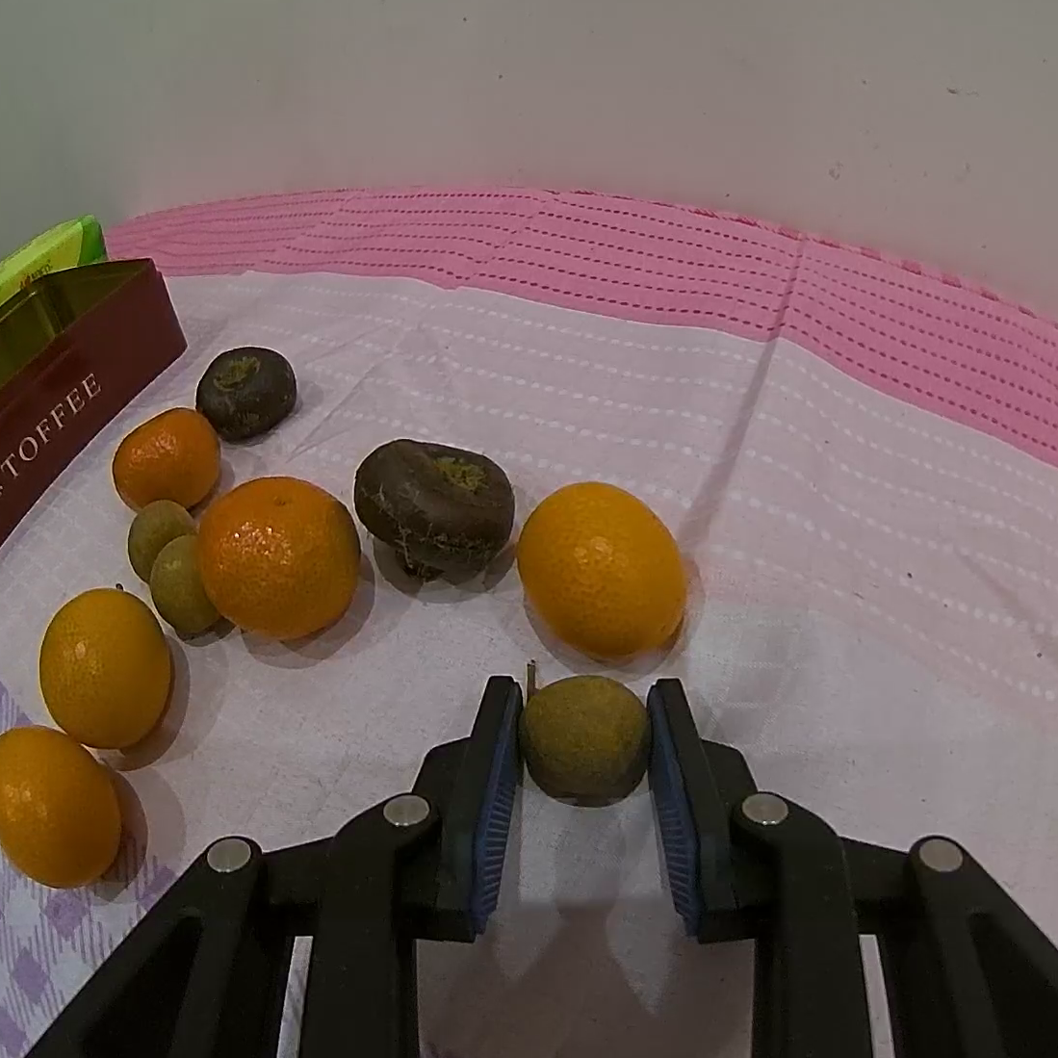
How much jaw opening does the orange at x=599, y=566 require (centimetres)?
=> 3.3
What's the camera's distance to the dark brown round fruit at x=246, y=392 (centimetres)?
=> 17.7
